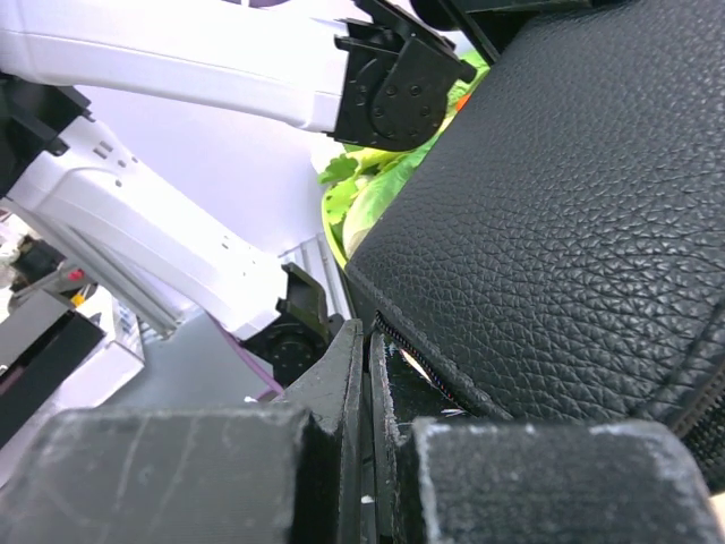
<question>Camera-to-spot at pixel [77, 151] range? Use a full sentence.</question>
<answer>In this image, the depth of the spot at pixel [77, 151] is roughly 279 mm.</answer>
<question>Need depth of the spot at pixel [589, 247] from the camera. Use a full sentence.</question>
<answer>Looking through the camera, the spot at pixel [589, 247] is about 70 mm away.</answer>
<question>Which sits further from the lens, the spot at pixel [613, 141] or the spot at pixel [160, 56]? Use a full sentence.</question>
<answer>Looking at the spot at pixel [160, 56] and the spot at pixel [613, 141], the one further back is the spot at pixel [160, 56].</answer>
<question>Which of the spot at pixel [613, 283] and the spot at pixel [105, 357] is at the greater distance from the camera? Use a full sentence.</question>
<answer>Of the spot at pixel [613, 283] and the spot at pixel [105, 357], the more distant from the viewpoint is the spot at pixel [105, 357].</answer>
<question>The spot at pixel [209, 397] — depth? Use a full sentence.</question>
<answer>Seen from the camera, the spot at pixel [209, 397] lies at a depth of 573 mm.</answer>
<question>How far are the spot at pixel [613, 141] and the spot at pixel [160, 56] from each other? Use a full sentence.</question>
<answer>The estimated distance from the spot at pixel [160, 56] to the spot at pixel [613, 141] is 248 mm.</answer>
